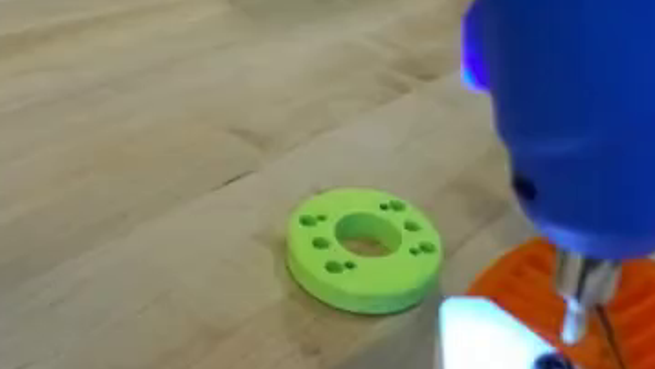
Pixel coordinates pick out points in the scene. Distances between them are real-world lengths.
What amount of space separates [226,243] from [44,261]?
0.089 metres

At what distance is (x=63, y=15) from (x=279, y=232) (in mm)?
282

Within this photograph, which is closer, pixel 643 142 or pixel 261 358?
pixel 643 142

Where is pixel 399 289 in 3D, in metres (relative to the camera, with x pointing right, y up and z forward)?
(0.037, -0.054, 0.340)

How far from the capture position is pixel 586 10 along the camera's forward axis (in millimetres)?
86

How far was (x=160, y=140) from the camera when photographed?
443 millimetres

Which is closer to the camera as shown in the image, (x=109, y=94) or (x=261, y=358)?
(x=261, y=358)

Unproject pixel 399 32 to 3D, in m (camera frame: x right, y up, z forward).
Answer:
(0.067, 0.140, 0.617)

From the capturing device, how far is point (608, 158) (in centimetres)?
9.3

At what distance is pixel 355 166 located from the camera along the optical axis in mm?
448

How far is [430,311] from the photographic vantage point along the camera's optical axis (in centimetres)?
35.5

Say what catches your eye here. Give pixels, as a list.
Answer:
- lime-green flat ring (362, 248)

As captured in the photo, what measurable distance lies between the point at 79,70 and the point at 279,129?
0.476ft

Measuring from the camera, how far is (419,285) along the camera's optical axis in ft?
1.128

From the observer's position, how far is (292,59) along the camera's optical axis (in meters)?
0.549

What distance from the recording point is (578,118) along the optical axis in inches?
3.62
